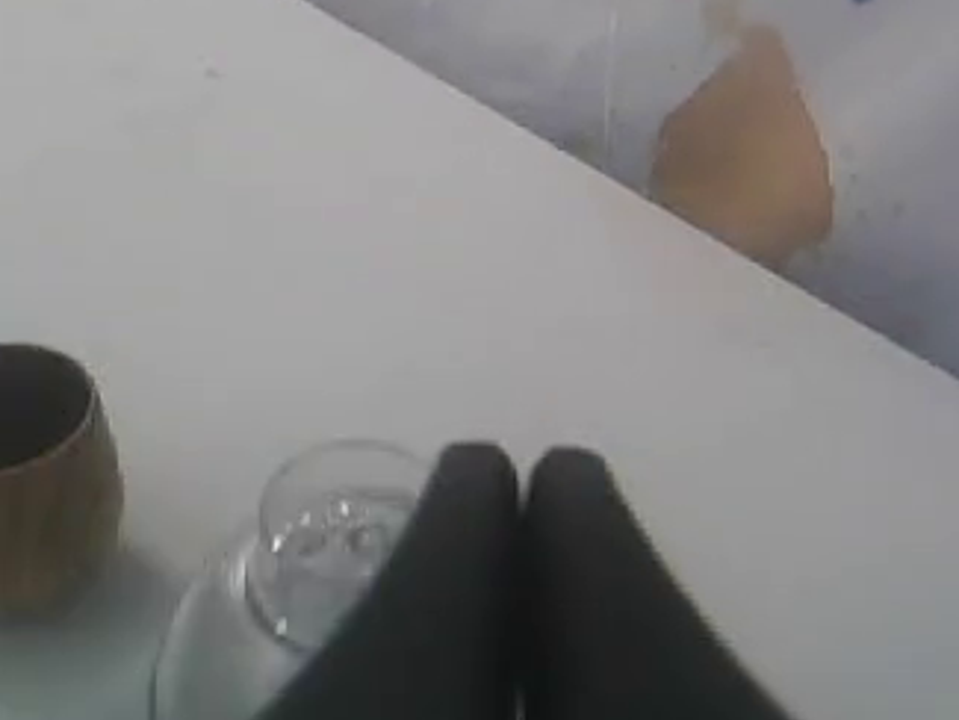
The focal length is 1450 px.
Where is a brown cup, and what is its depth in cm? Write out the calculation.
Position in the image: (1, 452)
Edges: (5, 346), (5, 612)
Size in pixels = 612 − 346 = 266 px
Physical size ≈ 8.8 cm
Depth = focal length × physical size ÷ size in pixels = 1450 × 8.8 ÷ 266 = 48.0 cm
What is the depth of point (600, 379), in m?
0.628
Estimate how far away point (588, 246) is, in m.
0.709
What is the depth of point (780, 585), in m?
0.546
